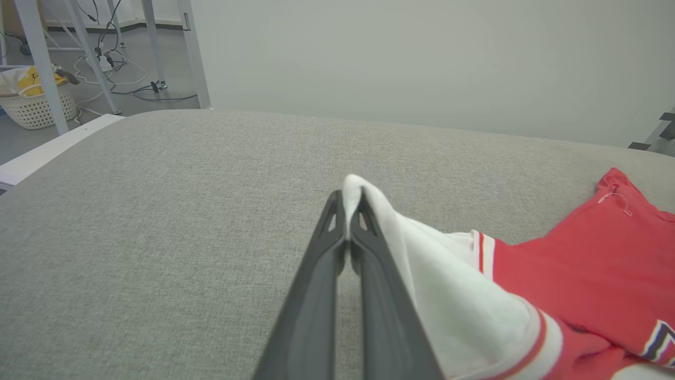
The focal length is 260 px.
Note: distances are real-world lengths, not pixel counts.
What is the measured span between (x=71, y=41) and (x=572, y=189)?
3027mm

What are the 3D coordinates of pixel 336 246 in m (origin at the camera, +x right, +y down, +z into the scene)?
(0.000, 0.019, 0.076)

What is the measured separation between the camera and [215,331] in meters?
0.153

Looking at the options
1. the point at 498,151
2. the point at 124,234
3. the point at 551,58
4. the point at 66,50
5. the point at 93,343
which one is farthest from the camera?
the point at 66,50

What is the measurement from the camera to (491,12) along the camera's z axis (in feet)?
1.634

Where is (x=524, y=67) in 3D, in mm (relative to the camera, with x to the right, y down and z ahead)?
(419, -254, 557)

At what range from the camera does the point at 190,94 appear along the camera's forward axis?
1.325 meters

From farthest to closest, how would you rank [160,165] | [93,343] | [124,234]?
[160,165]
[124,234]
[93,343]

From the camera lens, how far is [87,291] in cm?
16.3

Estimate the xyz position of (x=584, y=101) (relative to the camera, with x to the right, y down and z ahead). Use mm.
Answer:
(601, -195, 595)

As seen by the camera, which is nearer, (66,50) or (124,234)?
(124,234)

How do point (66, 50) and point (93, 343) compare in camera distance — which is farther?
point (66, 50)

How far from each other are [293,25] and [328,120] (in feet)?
0.912

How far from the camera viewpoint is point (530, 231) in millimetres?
233

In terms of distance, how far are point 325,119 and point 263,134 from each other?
110mm

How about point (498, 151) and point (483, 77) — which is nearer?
point (498, 151)

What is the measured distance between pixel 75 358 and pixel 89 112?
1378 mm

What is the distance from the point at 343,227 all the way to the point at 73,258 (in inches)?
8.78

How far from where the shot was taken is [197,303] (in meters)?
0.164

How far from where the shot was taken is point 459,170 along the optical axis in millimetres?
303

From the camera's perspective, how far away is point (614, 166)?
1.197ft

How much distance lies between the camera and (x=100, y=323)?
150mm

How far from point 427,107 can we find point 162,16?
2915 millimetres
